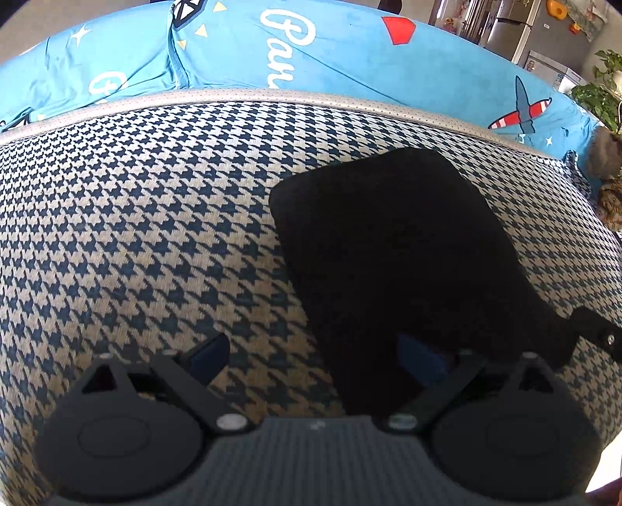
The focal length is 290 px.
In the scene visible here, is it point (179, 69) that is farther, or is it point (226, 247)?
point (179, 69)

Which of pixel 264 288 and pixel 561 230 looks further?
pixel 561 230

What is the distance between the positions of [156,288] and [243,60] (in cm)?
35.0

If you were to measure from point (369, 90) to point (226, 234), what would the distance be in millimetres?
337

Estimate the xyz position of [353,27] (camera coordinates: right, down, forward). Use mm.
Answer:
(54, -361, 319)

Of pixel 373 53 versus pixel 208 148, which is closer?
pixel 208 148

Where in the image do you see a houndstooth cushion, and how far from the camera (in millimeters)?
(136, 234), 207 millimeters

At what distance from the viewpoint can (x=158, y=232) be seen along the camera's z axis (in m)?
0.21

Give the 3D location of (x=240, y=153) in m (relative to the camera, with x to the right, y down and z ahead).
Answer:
(-0.079, -0.120, 0.277)

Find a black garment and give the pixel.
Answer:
(389,253)

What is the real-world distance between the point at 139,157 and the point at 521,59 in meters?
2.24

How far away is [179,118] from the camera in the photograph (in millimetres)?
307

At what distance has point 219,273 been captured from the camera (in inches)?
7.89

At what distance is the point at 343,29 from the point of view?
0.32 meters

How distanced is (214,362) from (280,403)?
5.3 cm

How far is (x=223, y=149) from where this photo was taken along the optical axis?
0.28 m

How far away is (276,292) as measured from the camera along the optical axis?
199mm

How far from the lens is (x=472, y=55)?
34.9 centimetres

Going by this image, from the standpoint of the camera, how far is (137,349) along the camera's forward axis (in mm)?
155
